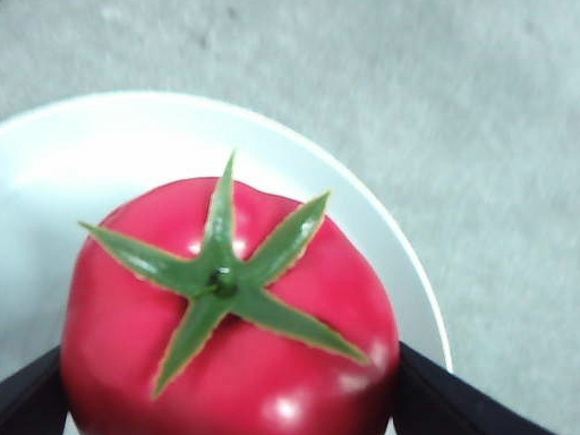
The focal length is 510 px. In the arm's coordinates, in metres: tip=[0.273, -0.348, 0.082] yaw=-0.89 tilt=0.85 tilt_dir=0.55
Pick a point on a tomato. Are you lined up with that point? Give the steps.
Tomato: pixel (228, 346)
Going straight down, the gripper lands at: (234, 355)
Offset right in the picture ≈ -0.006 m
Offset up in the picture ≈ -0.006 m
Picture right, in the arm's axes = (cos(yaw), sin(yaw)) = (cos(-0.89), sin(-0.89)) = (0.629, -0.777)
Picture up, in the arm's axes = (-sin(yaw), cos(yaw)) = (0.777, 0.629)
Move = offset right × picture right + offset up × picture up = -0.006 × (0.629, -0.777) + (-0.006) × (0.777, 0.629) = (-0.008, 0.001) m
Target = tip + move = (0.273, -0.348) + (-0.008, 0.001) = (0.265, -0.347) m
Distance to move = √((-0.008)² + 0.001²) = 0.008 m
Lined up (within 0.02 m)? 0.008 < 0.02, so yes
